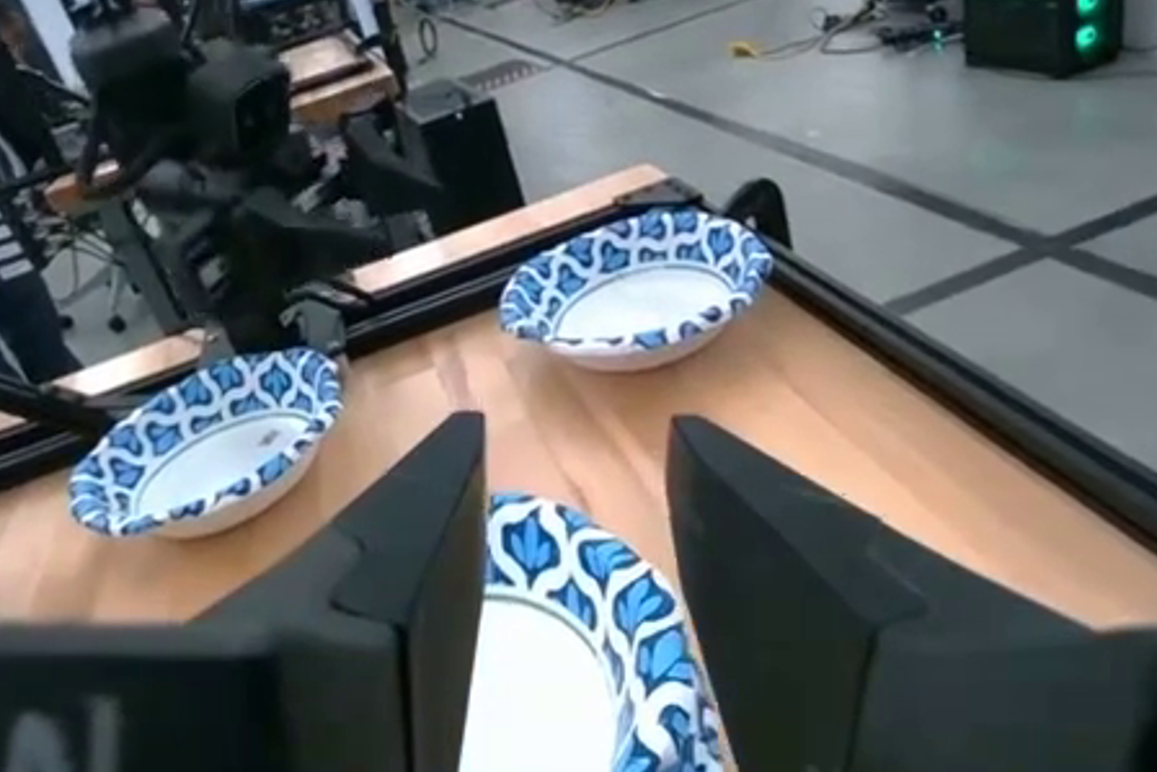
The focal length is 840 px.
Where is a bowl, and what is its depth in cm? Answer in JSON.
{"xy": [205, 458], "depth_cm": 60.1}
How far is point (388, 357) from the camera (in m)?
0.668
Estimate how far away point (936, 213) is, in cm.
228.4
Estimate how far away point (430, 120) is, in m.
2.800
